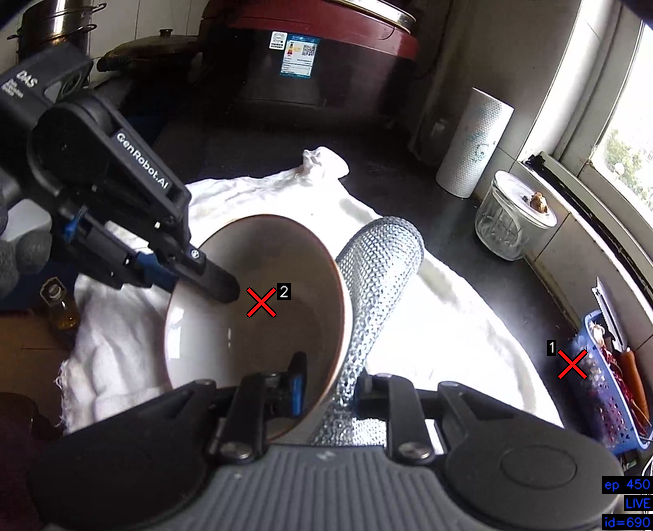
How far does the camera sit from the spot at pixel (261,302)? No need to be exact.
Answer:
Approx. 0.16 m
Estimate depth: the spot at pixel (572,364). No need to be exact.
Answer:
Approx. 0.23 m
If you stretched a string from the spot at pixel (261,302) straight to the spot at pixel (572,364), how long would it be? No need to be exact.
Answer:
Approx. 0.31 m
